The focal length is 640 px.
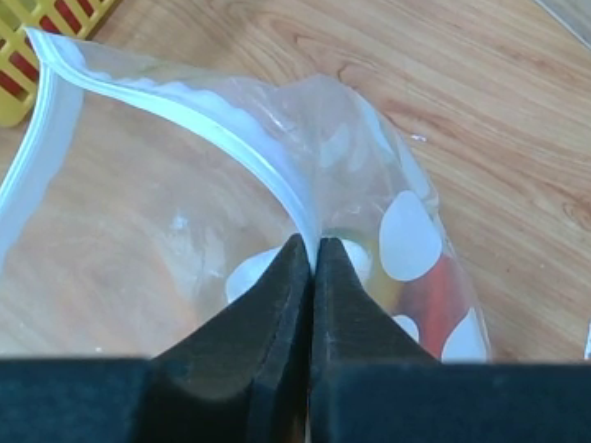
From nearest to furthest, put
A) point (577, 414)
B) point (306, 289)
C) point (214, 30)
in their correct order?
point (577, 414) → point (306, 289) → point (214, 30)

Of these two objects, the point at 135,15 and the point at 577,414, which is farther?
the point at 135,15

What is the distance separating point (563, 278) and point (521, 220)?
0.042 meters

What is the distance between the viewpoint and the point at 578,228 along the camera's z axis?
37.5 centimetres

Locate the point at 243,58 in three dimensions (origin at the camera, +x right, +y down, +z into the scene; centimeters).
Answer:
(-3.5, -11.2, 43.3)

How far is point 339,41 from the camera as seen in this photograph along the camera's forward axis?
16.91 inches

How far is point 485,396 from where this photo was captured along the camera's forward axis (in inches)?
1.28

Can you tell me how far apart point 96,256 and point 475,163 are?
24.0 cm

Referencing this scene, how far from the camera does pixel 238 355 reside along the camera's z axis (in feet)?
0.269

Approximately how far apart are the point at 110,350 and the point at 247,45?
0.705ft

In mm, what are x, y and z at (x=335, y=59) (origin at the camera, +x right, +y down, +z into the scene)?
(27, -110, 426)

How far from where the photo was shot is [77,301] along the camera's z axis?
0.390m

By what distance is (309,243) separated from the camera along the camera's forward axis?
0.444 ft

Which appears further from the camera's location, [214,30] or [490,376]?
[214,30]

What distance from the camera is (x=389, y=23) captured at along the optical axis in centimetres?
43.0

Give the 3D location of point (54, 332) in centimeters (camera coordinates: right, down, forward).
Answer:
(-13.8, 6.3, 38.6)

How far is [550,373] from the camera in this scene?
0.033m

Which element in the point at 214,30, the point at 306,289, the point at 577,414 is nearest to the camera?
the point at 577,414

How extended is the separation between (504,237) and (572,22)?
0.157 m

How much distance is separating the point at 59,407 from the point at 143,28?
44.8cm

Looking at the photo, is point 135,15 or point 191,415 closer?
point 191,415

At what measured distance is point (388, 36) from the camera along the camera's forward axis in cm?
42.7

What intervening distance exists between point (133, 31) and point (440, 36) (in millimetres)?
214
